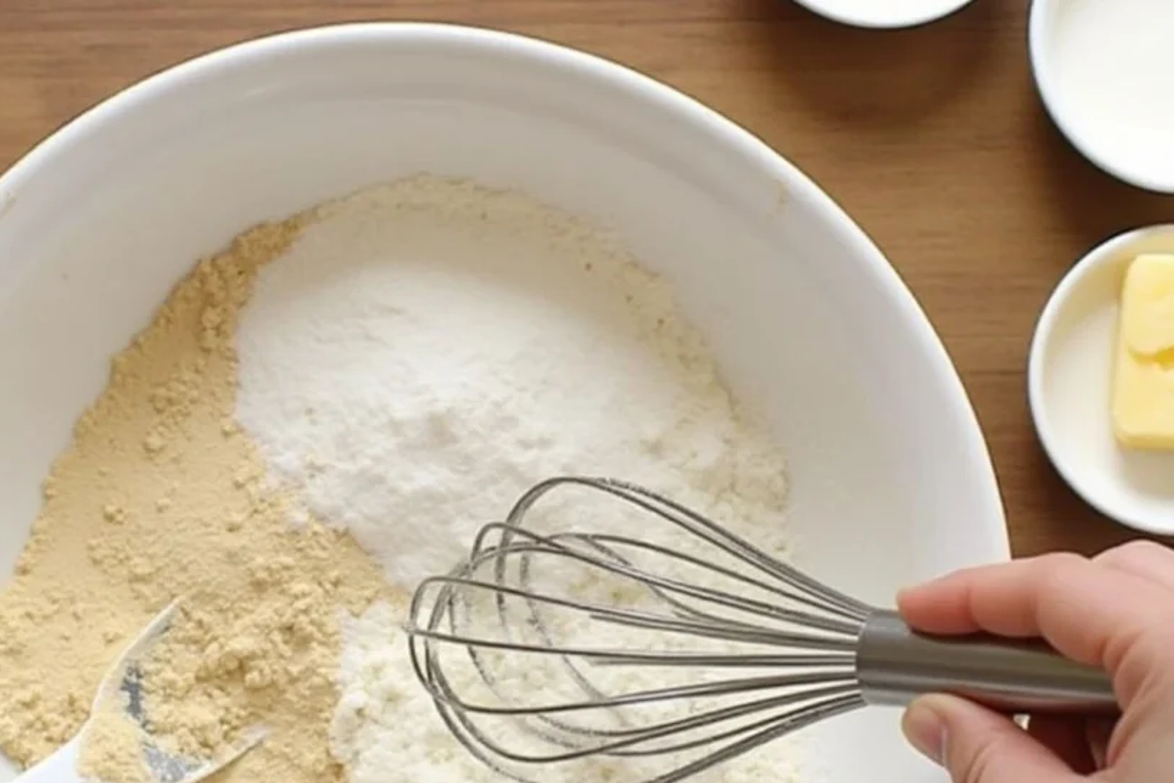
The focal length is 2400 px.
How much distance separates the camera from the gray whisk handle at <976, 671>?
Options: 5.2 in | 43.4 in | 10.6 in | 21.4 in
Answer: 21.4 in
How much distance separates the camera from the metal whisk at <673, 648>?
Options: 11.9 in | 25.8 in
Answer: 25.8 in
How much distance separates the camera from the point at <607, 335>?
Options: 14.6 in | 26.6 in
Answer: 26.6 in
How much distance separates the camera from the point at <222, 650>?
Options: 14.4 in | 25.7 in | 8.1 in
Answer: 25.7 in
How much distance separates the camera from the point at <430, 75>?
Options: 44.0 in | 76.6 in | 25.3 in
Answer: 25.3 in
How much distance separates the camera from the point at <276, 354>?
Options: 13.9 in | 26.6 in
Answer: 26.6 in
